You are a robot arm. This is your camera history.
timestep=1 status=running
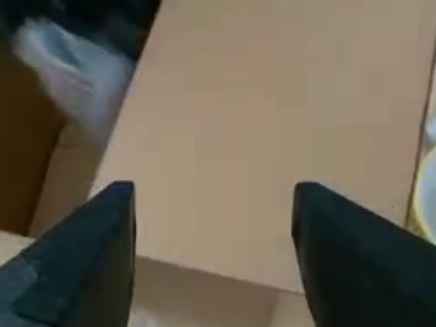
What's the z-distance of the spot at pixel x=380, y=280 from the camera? The spot at pixel x=380, y=280 has a depth from the camera of 7.6 cm.
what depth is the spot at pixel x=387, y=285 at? The picture puts the spot at pixel x=387, y=285 at a depth of 7.5 cm.
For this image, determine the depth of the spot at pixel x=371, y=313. From the lens, the spot at pixel x=371, y=313 is about 7.9 cm away.
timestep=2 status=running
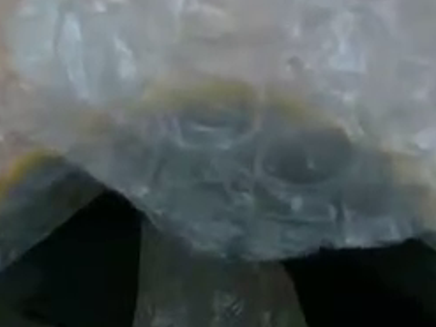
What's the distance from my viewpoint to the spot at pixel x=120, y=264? From where the picture was taken, the spot at pixel x=120, y=264 is about 8.3 cm away.
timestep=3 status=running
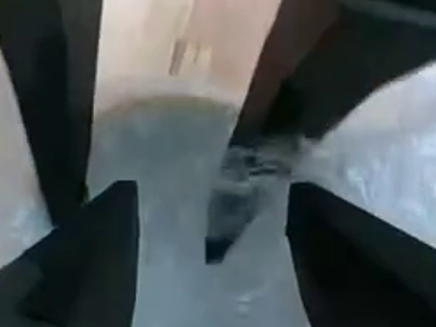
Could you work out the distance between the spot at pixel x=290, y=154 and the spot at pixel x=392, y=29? A string stretched from the spot at pixel x=290, y=154 to the spot at pixel x=392, y=29 would measure 3.8 cm.
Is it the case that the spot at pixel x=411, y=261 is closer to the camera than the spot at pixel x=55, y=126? yes
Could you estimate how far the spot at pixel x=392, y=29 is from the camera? The spot at pixel x=392, y=29 lies at roughly 10.5 cm from the camera.
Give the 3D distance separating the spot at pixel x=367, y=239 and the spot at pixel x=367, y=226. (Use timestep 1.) The vector from the spot at pixel x=367, y=239 to the spot at pixel x=367, y=226 has a length of 0.5 cm.
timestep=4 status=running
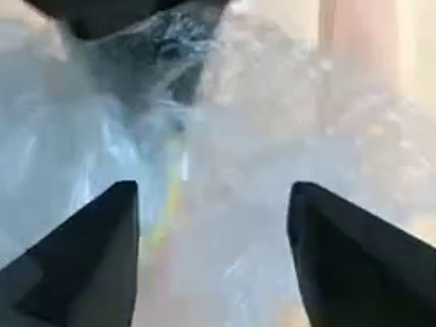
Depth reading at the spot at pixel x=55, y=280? From the lens, the spot at pixel x=55, y=280 is about 6.7 cm away.
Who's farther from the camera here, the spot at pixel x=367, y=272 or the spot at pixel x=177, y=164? Of the spot at pixel x=367, y=272 and the spot at pixel x=177, y=164, the one farther from the camera is the spot at pixel x=177, y=164.
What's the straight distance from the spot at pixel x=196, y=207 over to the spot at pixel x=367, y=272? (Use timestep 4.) The straight-line distance between the spot at pixel x=196, y=207 and the spot at pixel x=367, y=272 is 21.8 cm.
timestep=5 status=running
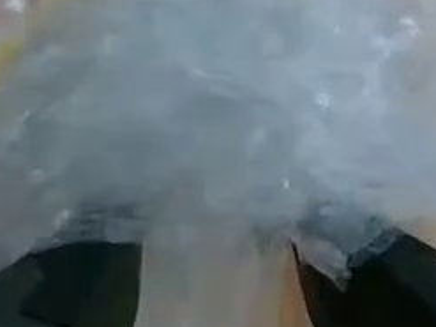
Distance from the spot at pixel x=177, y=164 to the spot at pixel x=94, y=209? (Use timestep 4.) The spot at pixel x=94, y=209 and the spot at pixel x=177, y=164 sit about 21.1 cm from each other.
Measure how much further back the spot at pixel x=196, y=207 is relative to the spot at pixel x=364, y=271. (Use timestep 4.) The extra depth of the spot at pixel x=196, y=207 over the spot at pixel x=364, y=271 is 21.5 cm.
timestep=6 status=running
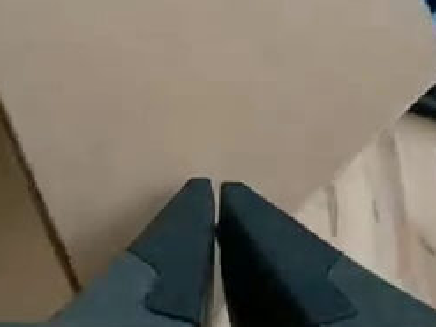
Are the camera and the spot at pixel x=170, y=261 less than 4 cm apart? no
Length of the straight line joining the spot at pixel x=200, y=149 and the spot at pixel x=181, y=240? The direct distance between the spot at pixel x=200, y=149 and the spot at pixel x=181, y=240 works out to 4.7 cm.
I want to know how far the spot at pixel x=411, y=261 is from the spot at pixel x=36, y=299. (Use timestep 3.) The Euclidean distance from the spot at pixel x=411, y=261 to the spot at pixel x=36, y=299 measures 4.7 cm.
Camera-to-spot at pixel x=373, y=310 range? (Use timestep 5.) The camera sees the spot at pixel x=373, y=310 at a depth of 7.6 cm.
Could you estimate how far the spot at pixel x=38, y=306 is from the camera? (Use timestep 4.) The spot at pixel x=38, y=306 lies at roughly 6.1 cm from the camera.
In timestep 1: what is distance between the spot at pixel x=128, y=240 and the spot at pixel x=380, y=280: The straight-line distance between the spot at pixel x=128, y=240 and the spot at pixel x=380, y=280 is 3.8 cm.
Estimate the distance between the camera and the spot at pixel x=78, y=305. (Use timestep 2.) The camera is separated from the spot at pixel x=78, y=305 by 6.4 cm.
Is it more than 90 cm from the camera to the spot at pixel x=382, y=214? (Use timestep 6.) no
